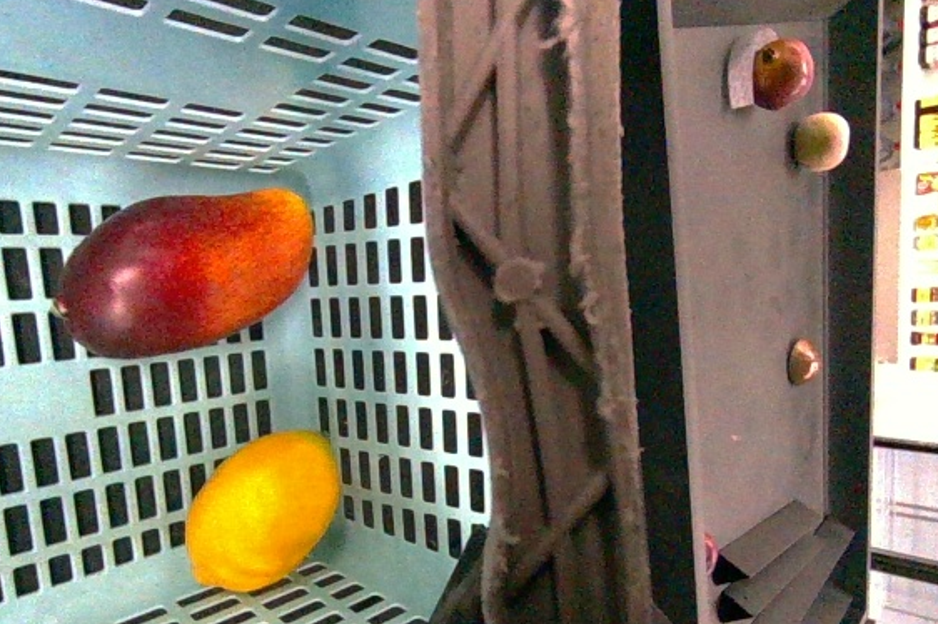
Operator: Please work out how wide the lemon is. [cm] Leave out the unit.
Robot: 6.4
Operator: Report the longest visible dimension of the lemon. [cm] Leave out the unit.
Robot: 9.5
Operator: Pick the farther one: the lemon or the mango.
Robot: lemon
